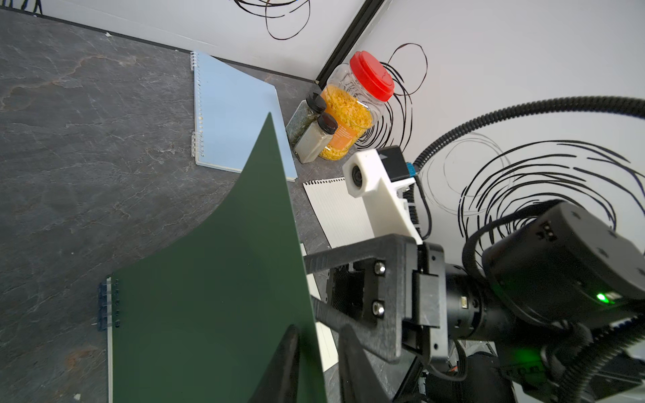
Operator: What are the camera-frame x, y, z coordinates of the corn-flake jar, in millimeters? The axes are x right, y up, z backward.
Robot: (73, 206, -450)
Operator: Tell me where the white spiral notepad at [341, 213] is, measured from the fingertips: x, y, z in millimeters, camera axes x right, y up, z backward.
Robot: (46, 29, -412)
